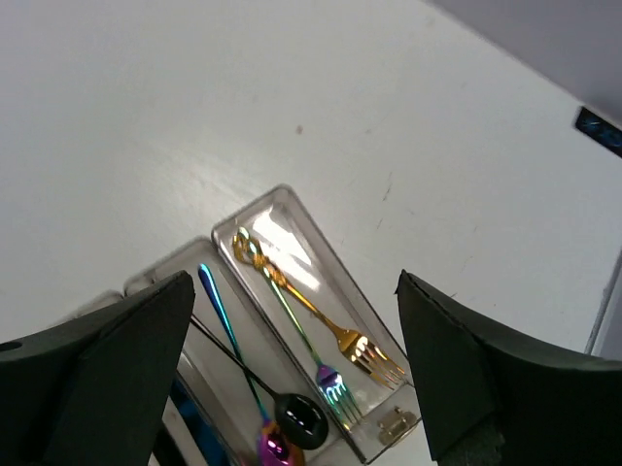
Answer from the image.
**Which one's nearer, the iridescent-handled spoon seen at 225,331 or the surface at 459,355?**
The surface at 459,355

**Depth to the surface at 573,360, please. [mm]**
67 mm

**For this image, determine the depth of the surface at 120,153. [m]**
0.362 m

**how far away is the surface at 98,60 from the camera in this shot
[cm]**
37.0 cm

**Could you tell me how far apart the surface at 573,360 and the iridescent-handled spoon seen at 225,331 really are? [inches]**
12.7 in

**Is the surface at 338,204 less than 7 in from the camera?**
Nope

